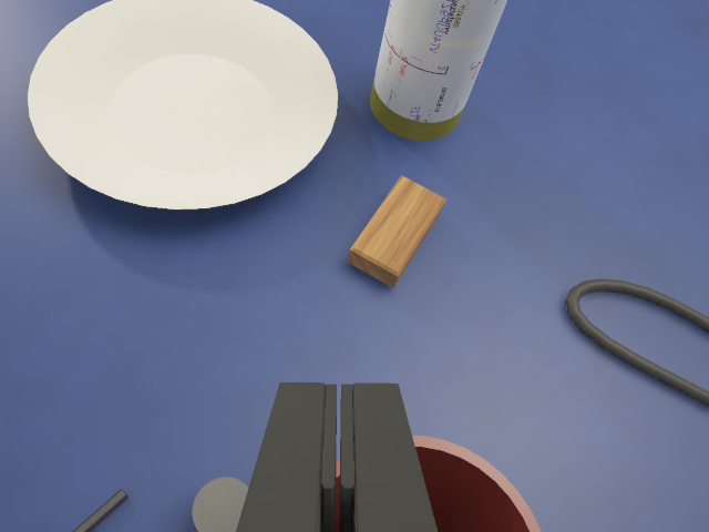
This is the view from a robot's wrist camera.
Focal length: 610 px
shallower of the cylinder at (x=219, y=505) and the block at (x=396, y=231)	the cylinder
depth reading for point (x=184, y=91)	13.0in
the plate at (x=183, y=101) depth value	12.9in
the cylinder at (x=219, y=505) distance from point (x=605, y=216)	9.7in
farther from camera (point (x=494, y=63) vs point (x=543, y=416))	point (x=494, y=63)
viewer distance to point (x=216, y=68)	13.5in
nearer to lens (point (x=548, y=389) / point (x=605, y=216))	point (x=548, y=389)
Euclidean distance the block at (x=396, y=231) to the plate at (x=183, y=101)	5.4in
